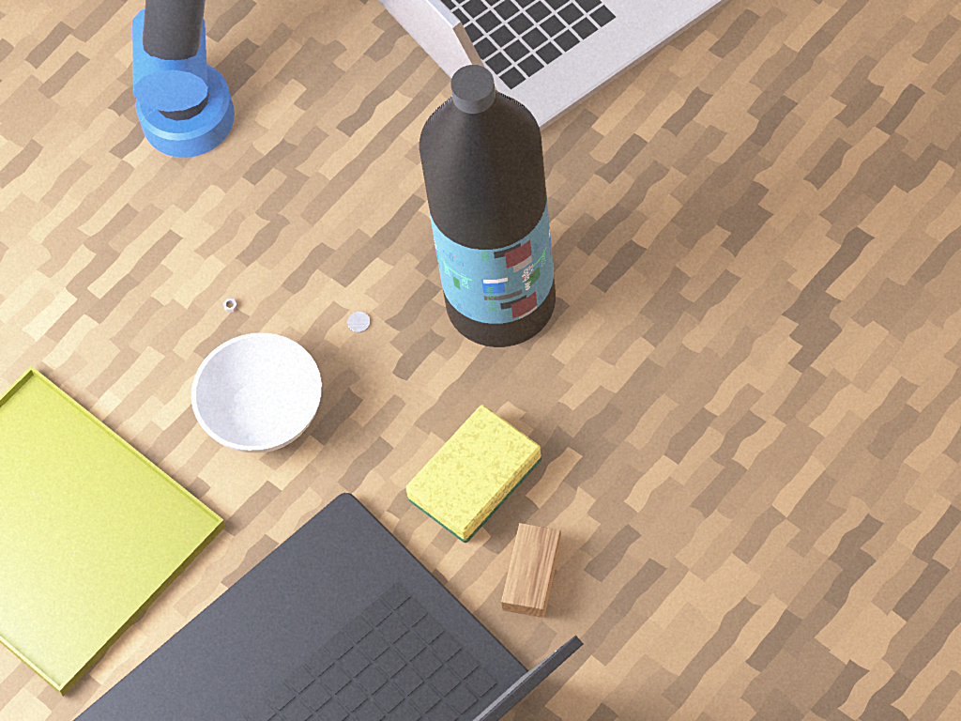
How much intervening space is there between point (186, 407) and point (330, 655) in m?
0.246

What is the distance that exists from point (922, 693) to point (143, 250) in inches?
28.13

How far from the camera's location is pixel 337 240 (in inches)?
84.85

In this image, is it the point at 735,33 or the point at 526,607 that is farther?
the point at 735,33

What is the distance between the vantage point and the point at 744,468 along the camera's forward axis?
2.038 m

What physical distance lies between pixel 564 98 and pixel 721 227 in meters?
0.173

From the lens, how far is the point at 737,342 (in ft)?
6.851

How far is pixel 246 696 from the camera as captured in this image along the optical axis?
6.460ft

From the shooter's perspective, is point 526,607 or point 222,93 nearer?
point 526,607

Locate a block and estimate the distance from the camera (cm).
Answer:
(531, 570), 199.3 cm

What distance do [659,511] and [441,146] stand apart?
341mm

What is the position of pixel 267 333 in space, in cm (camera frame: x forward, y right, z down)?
(207.7, -16.5, -2.1)

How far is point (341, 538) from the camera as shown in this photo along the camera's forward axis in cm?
202.2

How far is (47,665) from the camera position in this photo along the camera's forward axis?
2.001 m

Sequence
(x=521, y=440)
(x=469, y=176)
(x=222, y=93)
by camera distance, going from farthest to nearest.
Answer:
(x=222, y=93) > (x=521, y=440) > (x=469, y=176)

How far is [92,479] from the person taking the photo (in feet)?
6.788

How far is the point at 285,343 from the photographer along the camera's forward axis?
2.074 meters

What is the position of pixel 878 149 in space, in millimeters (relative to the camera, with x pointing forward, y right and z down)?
(2159, 322, -170)

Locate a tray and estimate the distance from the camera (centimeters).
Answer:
[82,531], 204.9 centimeters
